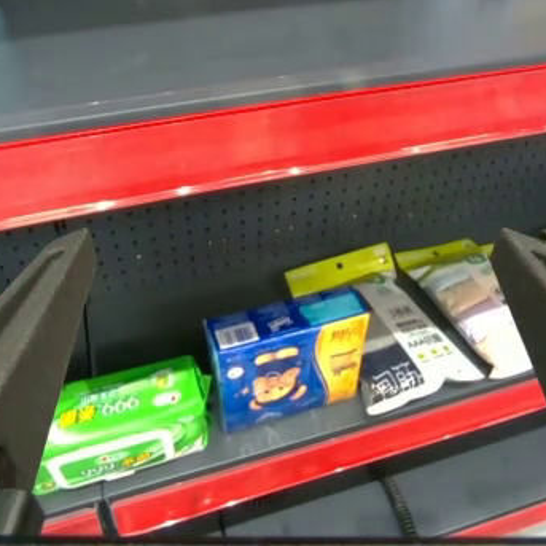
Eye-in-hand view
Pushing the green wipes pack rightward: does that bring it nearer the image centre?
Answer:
yes
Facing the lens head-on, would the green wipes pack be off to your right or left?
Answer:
right
